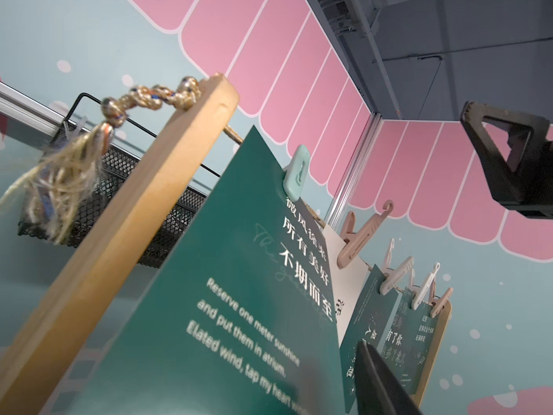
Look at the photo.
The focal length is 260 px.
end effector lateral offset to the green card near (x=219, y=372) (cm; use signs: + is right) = -2.1
